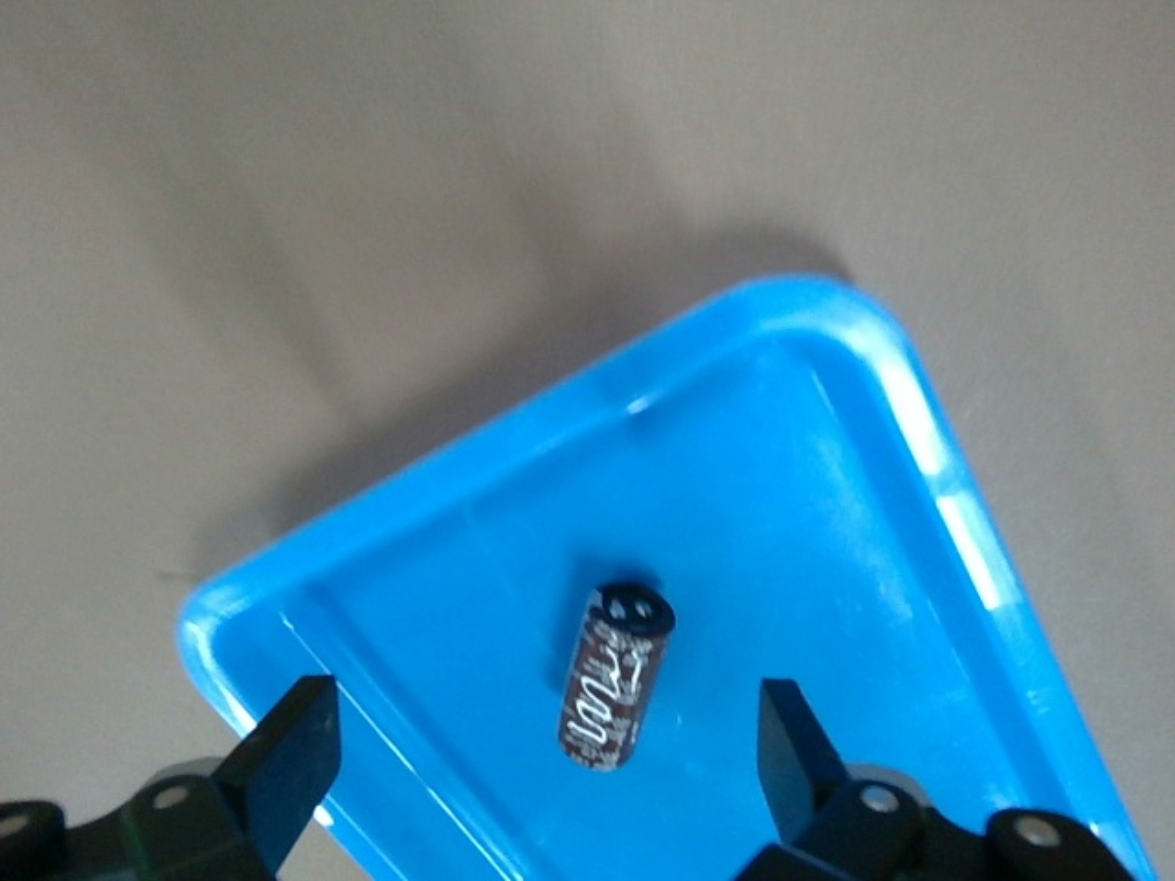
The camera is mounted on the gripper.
the dark capacitor end-to-end length	6.9 centimetres
the dark capacitor z distance from camera	23.4 centimetres
distance camera to the blue tray	22.7 centimetres
the dark capacitor width (real)	2.8 centimetres
